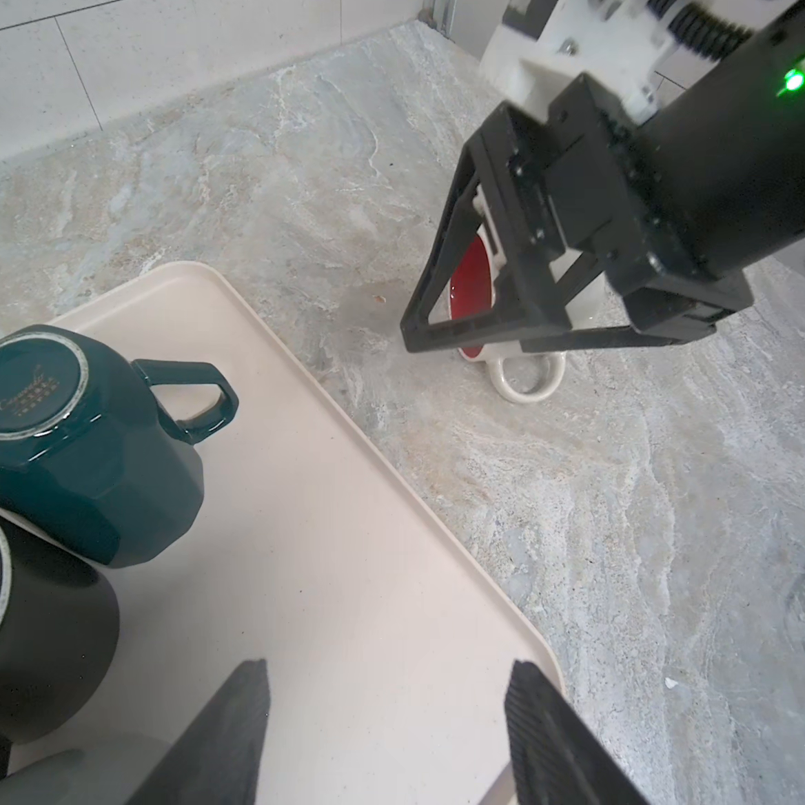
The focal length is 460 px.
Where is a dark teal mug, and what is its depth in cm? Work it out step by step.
Position in the image: (60, 433)
Edge pixels: (44, 530), (111, 348)
Apparent size = sqrt((111 - 44)^2 + (530 - 348)^2) = 194 px
Real size: about 7.6 cm
Distance = focal length * real size / apparent size = 460 * 7.6 / 194 = 18.0 cm
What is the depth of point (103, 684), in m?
0.228
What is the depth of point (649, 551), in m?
0.290
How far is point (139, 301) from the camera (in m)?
0.338
